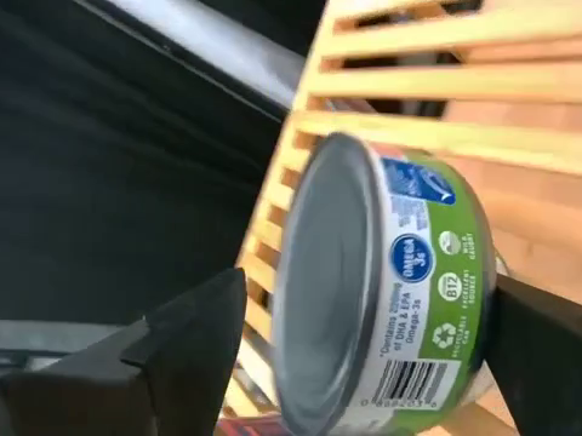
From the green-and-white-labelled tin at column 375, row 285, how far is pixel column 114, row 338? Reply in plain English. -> The segment joining the green-and-white-labelled tin at column 375, row 285 and pixel column 114, row 338 has a length of 2 inches.
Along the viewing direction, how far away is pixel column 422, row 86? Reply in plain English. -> The camera sees pixel column 422, row 86 at a depth of 8 inches.
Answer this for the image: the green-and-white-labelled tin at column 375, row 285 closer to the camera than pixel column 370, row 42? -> yes
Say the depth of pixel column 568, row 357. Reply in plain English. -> The camera sees pixel column 568, row 357 at a depth of 3 inches.
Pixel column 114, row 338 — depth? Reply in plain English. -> From the viewpoint of this photo, pixel column 114, row 338 is 3 inches away.
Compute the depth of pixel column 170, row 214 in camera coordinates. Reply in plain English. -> From the lens, pixel column 170, row 214 is about 43 inches away.
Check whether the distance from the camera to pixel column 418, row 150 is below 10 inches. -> yes
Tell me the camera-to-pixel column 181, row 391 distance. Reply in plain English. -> From where the picture was taken, pixel column 181, row 391 is about 3 inches away.
